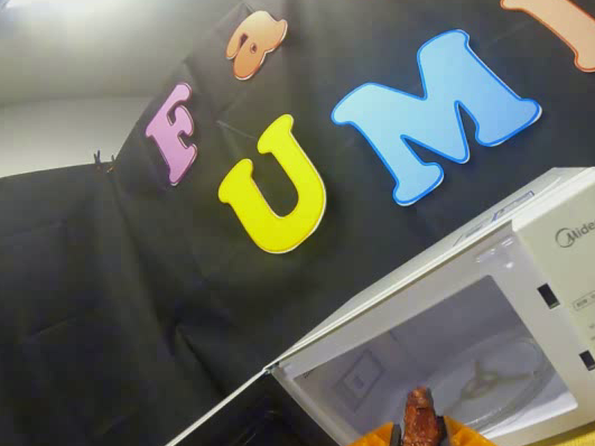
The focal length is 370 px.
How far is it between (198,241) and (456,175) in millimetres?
748

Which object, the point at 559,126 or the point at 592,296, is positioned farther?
the point at 559,126

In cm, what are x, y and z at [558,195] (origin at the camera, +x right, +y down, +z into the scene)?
(16.2, -2.6, 19.1)

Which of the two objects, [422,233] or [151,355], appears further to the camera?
[151,355]

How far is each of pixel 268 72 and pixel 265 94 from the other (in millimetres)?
75

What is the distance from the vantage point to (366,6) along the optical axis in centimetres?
73.9

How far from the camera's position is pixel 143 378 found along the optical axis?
944 millimetres

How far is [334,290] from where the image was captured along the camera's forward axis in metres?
0.81

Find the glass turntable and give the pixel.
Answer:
[492,381]

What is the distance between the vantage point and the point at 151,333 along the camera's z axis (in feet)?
3.46

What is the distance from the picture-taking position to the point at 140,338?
3.360 ft

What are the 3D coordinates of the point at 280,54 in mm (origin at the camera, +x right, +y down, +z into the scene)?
(-82, -509, 887)

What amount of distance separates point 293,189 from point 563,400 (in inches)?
28.81

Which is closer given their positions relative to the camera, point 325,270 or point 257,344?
point 325,270

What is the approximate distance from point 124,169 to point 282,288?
91.8 centimetres

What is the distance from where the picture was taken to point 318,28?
81.6 centimetres

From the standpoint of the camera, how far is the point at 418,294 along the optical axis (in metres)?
0.26

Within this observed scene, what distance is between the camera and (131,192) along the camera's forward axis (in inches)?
51.04
